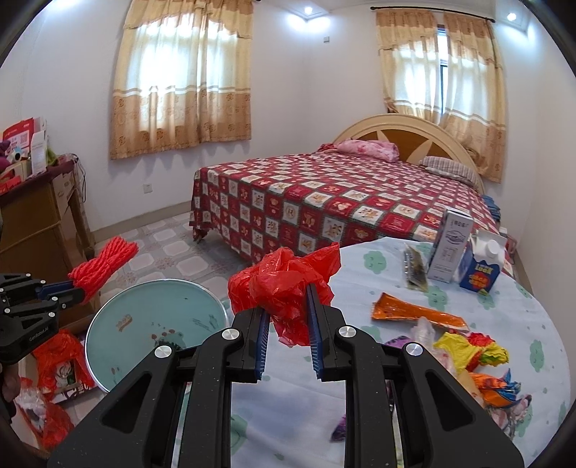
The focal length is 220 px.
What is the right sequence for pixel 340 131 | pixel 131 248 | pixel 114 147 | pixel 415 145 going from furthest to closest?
1. pixel 340 131
2. pixel 415 145
3. pixel 114 147
4. pixel 131 248

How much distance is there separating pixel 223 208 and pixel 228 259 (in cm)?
39.7

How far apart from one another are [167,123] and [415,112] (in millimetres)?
2594

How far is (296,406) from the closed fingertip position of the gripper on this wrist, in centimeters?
12.3

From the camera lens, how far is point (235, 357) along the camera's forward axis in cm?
6.7

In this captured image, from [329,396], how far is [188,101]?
7.513ft

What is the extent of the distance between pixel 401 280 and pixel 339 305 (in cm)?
13.6

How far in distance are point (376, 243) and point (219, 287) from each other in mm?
995

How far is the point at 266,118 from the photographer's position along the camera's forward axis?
2483 mm

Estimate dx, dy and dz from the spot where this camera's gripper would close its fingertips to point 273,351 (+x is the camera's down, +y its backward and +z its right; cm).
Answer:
(8.8, -8.7, -1.3)

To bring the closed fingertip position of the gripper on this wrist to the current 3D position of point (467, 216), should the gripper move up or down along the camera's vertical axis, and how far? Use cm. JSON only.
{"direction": "up", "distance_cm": 7.1}

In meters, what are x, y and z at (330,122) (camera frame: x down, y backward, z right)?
(-1.531, -2.671, 0.615)

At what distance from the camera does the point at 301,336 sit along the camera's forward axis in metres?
0.105

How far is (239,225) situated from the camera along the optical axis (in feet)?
3.736

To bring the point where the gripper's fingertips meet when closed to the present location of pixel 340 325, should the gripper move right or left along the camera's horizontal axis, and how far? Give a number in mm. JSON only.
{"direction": "right", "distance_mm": 20}

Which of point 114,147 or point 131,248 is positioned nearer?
point 131,248

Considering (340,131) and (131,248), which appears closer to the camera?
(131,248)

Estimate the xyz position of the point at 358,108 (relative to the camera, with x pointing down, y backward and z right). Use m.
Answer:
(-1.599, -2.341, 0.923)

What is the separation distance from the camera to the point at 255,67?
206.3cm

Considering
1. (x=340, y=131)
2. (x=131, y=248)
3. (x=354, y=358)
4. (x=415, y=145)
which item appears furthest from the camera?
(x=340, y=131)

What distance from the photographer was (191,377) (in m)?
0.060

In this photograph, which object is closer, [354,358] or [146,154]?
[354,358]

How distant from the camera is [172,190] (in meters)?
2.028

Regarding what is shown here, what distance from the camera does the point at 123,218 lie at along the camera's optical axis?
171.1cm

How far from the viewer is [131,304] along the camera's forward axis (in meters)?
0.301

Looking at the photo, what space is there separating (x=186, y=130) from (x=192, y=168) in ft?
1.375

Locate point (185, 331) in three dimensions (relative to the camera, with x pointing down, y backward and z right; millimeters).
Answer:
(183, -372, -191)
